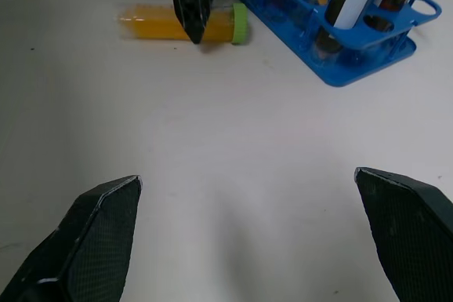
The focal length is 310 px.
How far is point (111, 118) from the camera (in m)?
0.23
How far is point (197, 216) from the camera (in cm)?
19.4
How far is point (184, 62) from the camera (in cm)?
27.2
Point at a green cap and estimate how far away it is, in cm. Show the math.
Location: (238, 8)
Opposite edges: (239, 43), (240, 3)
Apparent span = sqrt((240 - 239)^2 + (43 - 3)^2) = 40 px
Actual span ≈ 3.6 cm
Depth = focal length * actual span / apparent span = 310 * 3.6 / 40 = 27.9 cm
